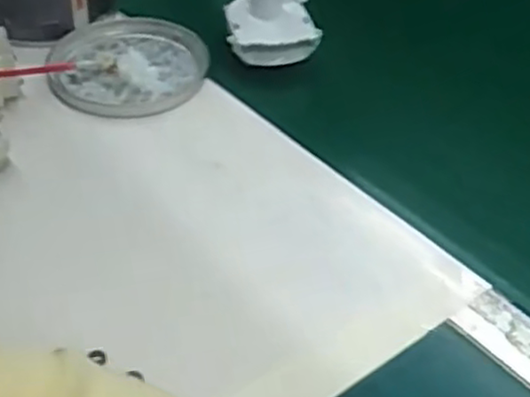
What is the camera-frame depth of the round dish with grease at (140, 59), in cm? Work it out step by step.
Opposite edges: (47, 61), (209, 61)
Physical size across the view ≈ 13.9 cm
Size in the image = 209 - 47 = 162 px
Focal length ≈ 700 px
Distance = focal length * physical size / size in the image = 700 * 13.9 / 162 = 60.1 cm
